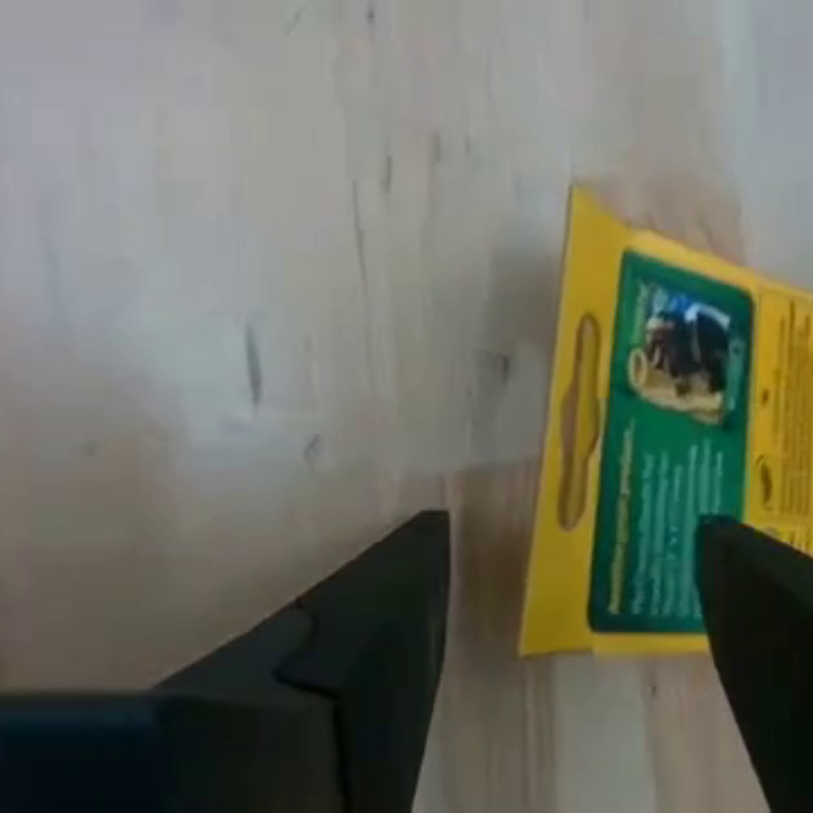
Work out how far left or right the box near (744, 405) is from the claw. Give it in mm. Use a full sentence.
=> The left/right gap between the gripper fingers and the box near (744, 405) measures 33 mm to the right.
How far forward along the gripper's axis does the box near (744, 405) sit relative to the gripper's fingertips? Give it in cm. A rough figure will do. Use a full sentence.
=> Only counting the approach direction, the box near (744, 405) is forward of the fingertip plane by 3 cm.
